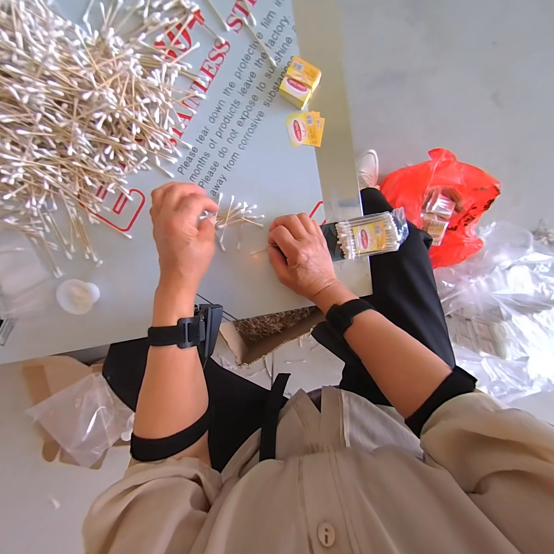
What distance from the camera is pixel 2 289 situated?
38.2 cm

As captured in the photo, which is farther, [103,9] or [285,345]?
[285,345]

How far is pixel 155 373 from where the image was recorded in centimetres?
26.8

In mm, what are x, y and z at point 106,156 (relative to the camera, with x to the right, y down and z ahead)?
(-247, -175, 345)

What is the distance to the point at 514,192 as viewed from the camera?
3.245ft

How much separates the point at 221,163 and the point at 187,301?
216 millimetres

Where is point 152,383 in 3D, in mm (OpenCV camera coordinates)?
(-139, 118, 265)

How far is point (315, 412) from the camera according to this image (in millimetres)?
324

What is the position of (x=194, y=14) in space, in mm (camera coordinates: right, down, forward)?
(-113, -360, 325)

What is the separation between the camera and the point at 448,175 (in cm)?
62.4

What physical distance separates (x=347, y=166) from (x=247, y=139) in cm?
15.6

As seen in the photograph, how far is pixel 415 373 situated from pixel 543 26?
1299 mm

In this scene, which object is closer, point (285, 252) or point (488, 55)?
point (285, 252)

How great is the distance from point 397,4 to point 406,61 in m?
0.145

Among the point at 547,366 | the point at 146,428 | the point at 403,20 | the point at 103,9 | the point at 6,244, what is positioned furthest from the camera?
the point at 403,20

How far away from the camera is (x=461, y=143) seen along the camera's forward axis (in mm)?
930

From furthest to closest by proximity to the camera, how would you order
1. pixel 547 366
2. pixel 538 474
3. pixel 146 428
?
pixel 547 366, pixel 146 428, pixel 538 474

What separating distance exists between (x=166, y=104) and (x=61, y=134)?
14.9cm

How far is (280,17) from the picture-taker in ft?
1.072

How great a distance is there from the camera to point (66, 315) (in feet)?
1.326

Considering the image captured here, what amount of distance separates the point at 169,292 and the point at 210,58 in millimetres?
333

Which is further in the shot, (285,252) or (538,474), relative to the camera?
(285,252)

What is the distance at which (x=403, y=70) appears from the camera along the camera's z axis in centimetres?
75.9
